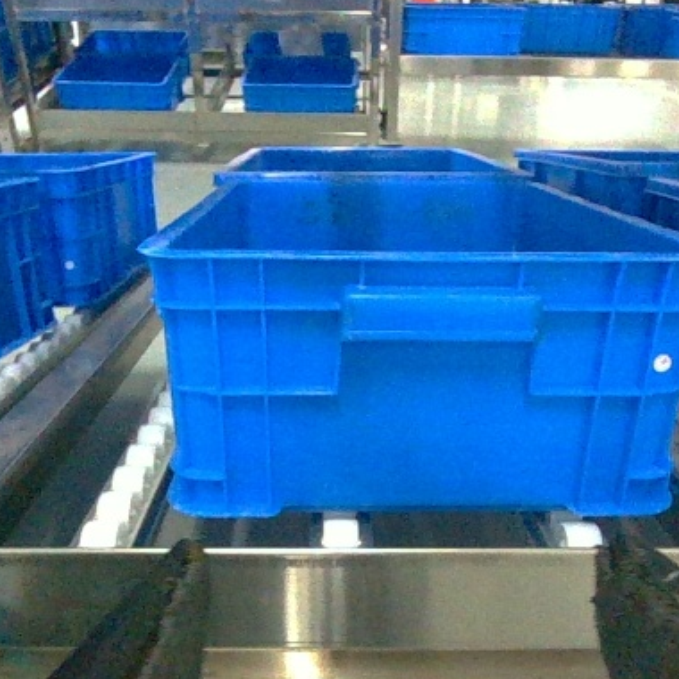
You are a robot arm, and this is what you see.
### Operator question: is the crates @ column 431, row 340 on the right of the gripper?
Yes.

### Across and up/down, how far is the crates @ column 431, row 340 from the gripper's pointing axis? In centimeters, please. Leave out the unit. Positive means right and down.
(3.6, 8.1)

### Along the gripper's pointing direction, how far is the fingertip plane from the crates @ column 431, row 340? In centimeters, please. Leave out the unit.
27.5

